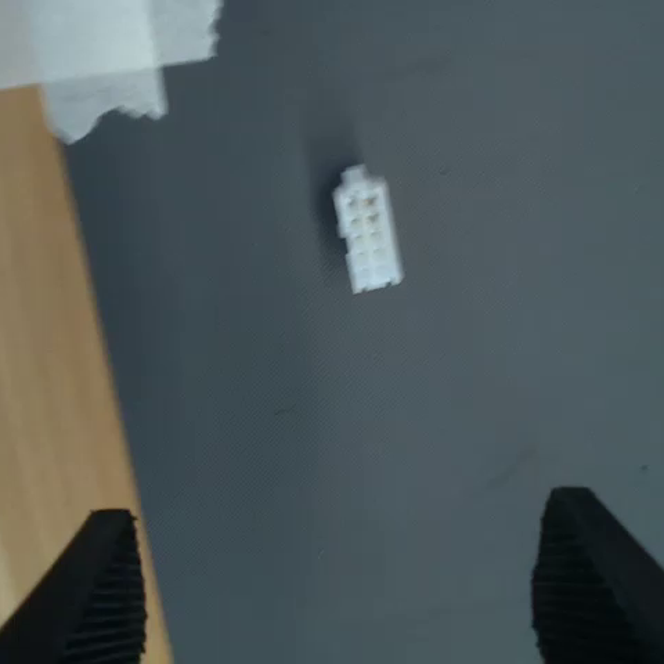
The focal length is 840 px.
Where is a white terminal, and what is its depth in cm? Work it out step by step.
Location: (365, 251)
Edge pixels: (356, 165), (376, 288)
Size in the image = √((376 - 356)² + (288 - 165)²) = 125 px
True size ≈ 3.3 cm
Distance from the camera = focal length × true size / size in the image = 840 × 3.3 / 125 = 22.2 cm
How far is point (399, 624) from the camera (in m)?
0.26
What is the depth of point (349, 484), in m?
0.25
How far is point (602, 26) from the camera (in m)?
0.21
